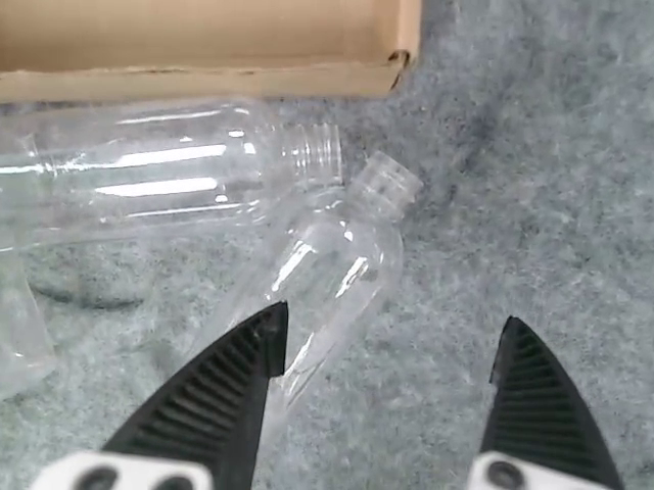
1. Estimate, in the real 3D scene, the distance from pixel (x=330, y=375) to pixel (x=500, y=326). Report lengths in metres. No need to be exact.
About 0.07 m.
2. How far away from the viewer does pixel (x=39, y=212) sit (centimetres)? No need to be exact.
Pixel (x=39, y=212) sits about 17 cm away.
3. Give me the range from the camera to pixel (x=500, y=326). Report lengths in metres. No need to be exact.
Depth: 0.17 m.
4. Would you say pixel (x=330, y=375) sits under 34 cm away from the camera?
yes
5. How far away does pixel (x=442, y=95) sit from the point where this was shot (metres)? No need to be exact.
Its depth is about 0.15 m.
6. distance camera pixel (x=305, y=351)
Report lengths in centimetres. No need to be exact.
I'd estimate 17 cm.
